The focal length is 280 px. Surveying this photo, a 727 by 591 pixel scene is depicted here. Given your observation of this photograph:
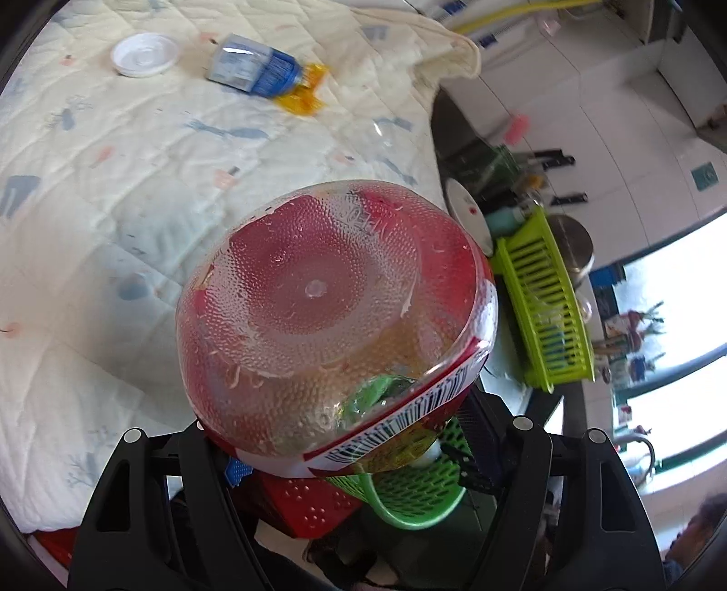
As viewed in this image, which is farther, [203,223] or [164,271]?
[203,223]

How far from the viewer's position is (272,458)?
0.057 metres

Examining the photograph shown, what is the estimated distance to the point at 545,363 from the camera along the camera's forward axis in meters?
0.545

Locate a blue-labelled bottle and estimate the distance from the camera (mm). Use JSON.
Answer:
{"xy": [255, 73], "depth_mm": 234}

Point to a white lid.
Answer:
(144, 55)

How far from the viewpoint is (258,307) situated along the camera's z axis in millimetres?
81

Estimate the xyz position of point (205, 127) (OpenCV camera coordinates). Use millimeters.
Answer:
(-163, -169, 213)

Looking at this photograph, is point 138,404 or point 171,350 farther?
point 171,350

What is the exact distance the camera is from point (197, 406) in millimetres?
64

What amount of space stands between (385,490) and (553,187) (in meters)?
0.916

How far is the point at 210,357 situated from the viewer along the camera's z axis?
6.8cm

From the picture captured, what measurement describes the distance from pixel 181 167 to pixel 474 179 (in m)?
0.718

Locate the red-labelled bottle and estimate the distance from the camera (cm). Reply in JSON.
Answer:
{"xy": [332, 328], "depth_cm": 7.4}

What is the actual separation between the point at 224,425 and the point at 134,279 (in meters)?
0.156

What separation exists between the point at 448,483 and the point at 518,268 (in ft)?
1.509

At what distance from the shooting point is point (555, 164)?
2.124 ft

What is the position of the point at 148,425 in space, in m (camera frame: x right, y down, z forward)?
(-0.138, 0.084, 0.124)

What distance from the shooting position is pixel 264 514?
400 millimetres

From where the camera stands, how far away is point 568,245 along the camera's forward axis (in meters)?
0.491

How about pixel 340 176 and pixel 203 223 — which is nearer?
pixel 203 223
